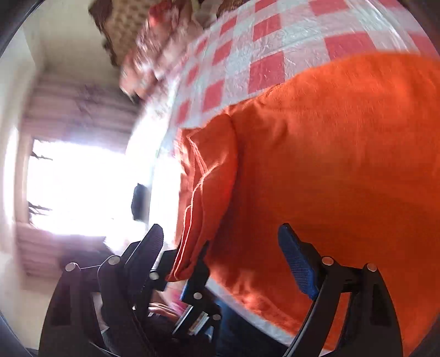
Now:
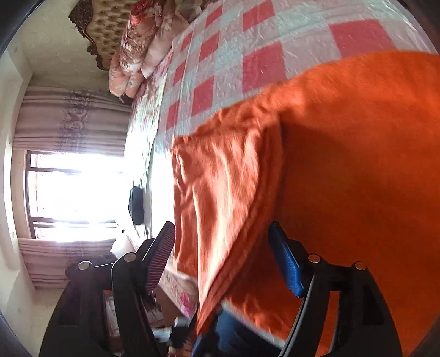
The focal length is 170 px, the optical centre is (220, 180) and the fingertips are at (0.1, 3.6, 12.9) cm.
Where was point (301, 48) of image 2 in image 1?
[299, 57]
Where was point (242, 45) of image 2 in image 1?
[250, 54]
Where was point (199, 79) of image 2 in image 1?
[210, 81]
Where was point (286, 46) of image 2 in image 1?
[288, 55]
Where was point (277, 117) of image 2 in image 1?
[273, 112]
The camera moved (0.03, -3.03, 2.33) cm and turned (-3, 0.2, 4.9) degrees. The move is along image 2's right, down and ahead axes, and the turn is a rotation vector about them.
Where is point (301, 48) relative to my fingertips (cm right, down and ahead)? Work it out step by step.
Match in image 1: (299, 57)
Lens distortion: too large to triangulate
Depth by eye: about 11.3 cm
Right of the camera: about 8.0 cm
Down from the camera: about -13.1 cm
From the fingertips = (right, down, depth) - fingertips = (8.0, -13.1, 11.3) - (0.1, 3.6, 12.9) = (7.9, -16.7, -1.6) cm
Between the fingers? no
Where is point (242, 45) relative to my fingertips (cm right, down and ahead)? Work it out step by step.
Match in image 1: (250, 54)
Lens distortion: too large to triangulate
Depth by eye: about 17.3 cm
Right of the camera: about 2.9 cm
Down from the camera: about -18.2 cm
From the fingertips = (right, down, depth) - fingertips = (2.9, -18.2, 17.3) - (0.1, 3.6, 12.9) = (2.8, -21.8, 4.4) cm
Between the fingers? no
